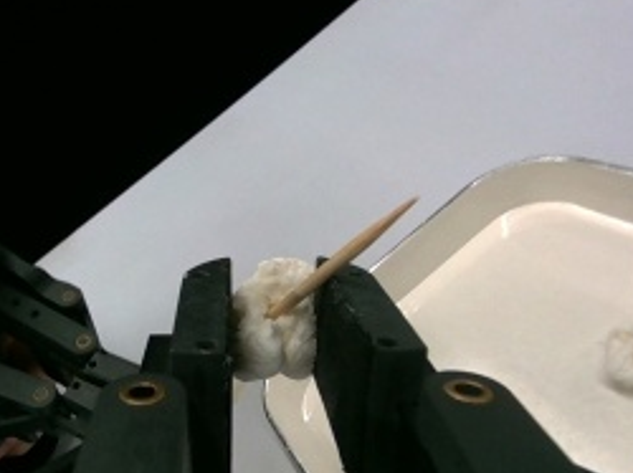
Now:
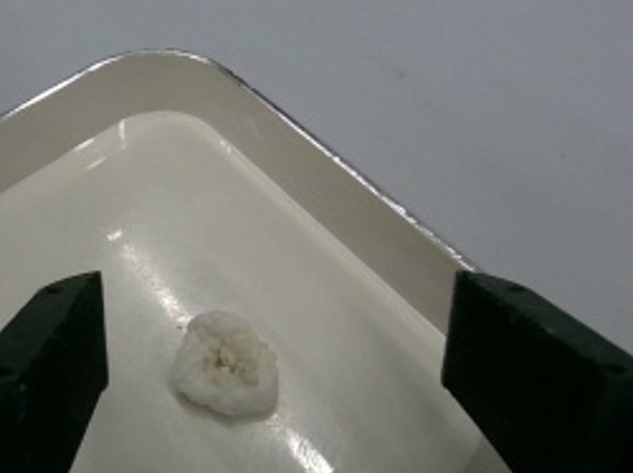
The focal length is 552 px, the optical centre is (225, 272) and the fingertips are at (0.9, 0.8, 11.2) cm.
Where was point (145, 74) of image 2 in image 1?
[512, 180]
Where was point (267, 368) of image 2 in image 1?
out of view
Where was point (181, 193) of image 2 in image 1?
[565, 254]
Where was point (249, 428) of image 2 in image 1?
out of view
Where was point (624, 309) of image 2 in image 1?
out of view
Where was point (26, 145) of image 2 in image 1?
[429, 251]
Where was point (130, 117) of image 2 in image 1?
[505, 213]
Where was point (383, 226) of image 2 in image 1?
out of view
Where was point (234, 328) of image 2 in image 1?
out of view
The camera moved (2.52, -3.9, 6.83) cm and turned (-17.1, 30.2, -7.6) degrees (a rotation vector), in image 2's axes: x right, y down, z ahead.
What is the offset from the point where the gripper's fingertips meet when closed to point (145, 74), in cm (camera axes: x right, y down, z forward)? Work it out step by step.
Same point in image 1: (512, 180)
Lens distortion: small
Corrected for the turn = (512, 180) rotated by (17.1, -30.2, 7.6) degrees = (227, 37)
Parallax in x = 227 − 145 = 82 px
Pixels from centre = 227 − 225 = 2 px
Depth = (focal length × move right − pixels from centre × move ahead) / parallax = (552 × 2.52 − 2 × 6.83) / 82 = (1391.04 − 13.66) / 82 = 1377.38 / 82 = 16.8 cm
Right of the camera = (x − centre x) × depth / focal length = (145 − 225) × 16.8 / 552 = -2.4 cm
Down from the camera = (y − centre y) × depth / focal length = (74 − 272) × 16.8 / 552 = -6.0 cm
Offset = (right, down, depth) − fingertips = (-2.4, -6.0, 16.8) − (0.9, 0.8, 11.2) = (-3.3, -6.8, 5.6) cm
Between the fingers? no
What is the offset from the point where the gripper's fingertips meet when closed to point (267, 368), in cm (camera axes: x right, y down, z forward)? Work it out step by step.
Same point in image 1: out of view, so can't triangulate
Estimated depth ≈ 11.8 cm
Right of the camera = (x − centre x) × depth / focal length = (267 − 225) × 11.8 / 552 = 0.9 cm
Down from the camera = (y − centre y) × depth / focal length = (368 − 272) × 11.8 / 552 = 2.1 cm
Offset = (right, down, depth) − fingertips = (0.9, 2.1, 11.8) − (0.9, 0.8, 11.2) = (0.0, 1.3, 0.6) cm
Between the fingers? maybe
